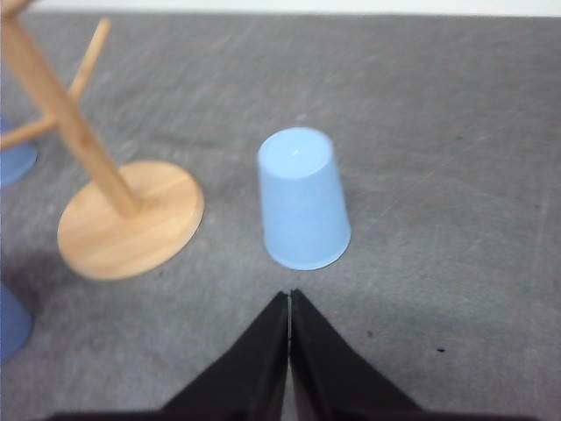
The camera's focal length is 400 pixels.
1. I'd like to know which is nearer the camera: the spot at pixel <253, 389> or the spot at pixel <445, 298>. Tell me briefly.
The spot at pixel <253, 389>, I think.
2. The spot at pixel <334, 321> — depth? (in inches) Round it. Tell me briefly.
About 13in from the camera.
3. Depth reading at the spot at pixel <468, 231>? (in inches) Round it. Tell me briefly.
Maybe 14in.
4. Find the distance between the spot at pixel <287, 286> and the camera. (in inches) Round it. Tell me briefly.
Roughly 14in from the viewpoint.
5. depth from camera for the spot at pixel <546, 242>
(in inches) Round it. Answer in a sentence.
The camera is 14in from the spot at pixel <546, 242>.
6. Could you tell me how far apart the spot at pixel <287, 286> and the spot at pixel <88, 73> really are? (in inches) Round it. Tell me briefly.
Around 10in, point to point.
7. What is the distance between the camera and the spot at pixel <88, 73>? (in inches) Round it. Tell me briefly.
About 13in from the camera.
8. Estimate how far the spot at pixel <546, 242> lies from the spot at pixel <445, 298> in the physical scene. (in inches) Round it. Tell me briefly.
Estimated: 4in.
